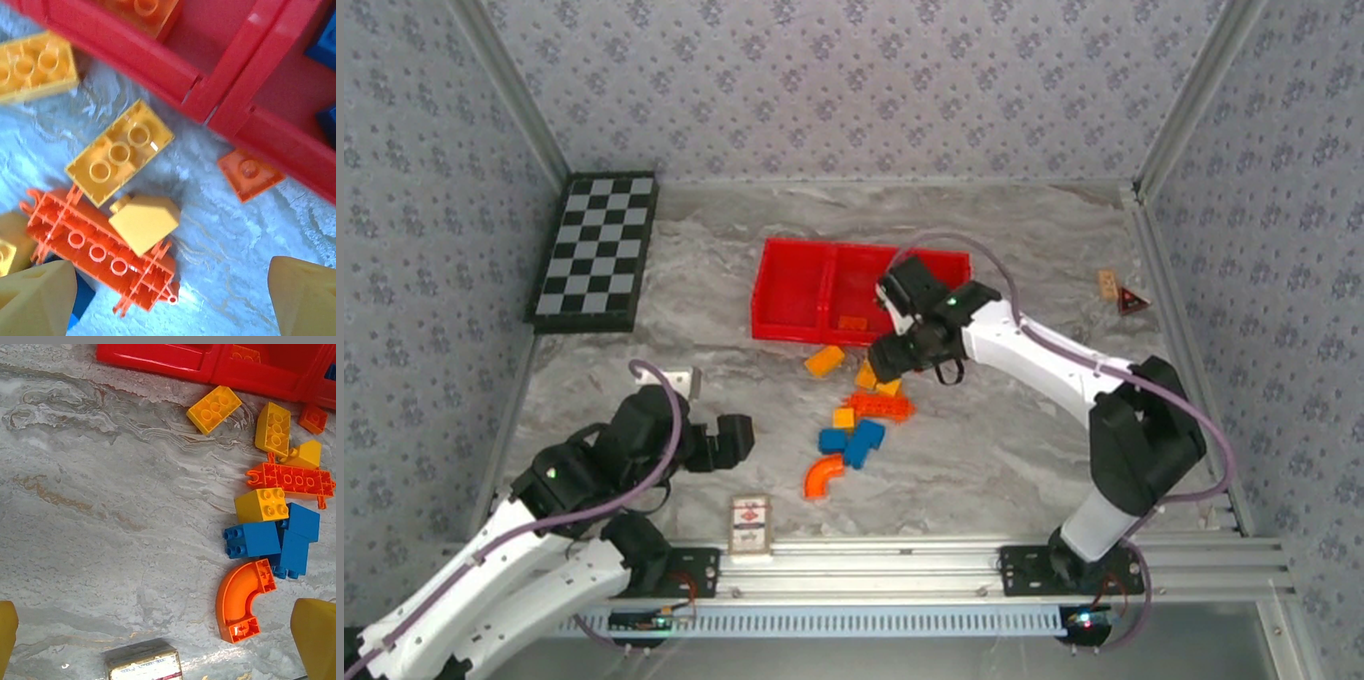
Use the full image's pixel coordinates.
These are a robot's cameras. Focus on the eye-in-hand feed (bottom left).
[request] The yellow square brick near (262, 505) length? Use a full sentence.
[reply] The longest measurement of the yellow square brick near (262, 505) is around 49 millimeters.
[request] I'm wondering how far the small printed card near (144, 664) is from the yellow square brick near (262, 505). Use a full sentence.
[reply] The distance of the yellow square brick near (262, 505) from the small printed card near (144, 664) is about 177 millimeters.
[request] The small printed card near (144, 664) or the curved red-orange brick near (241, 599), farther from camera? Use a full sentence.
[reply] Between the curved red-orange brick near (241, 599) and the small printed card near (144, 664), the one that lies farther from the camera is the curved red-orange brick.
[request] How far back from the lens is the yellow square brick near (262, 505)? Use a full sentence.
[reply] In camera coordinates, the yellow square brick near (262, 505) has a depth of 264 millimeters.
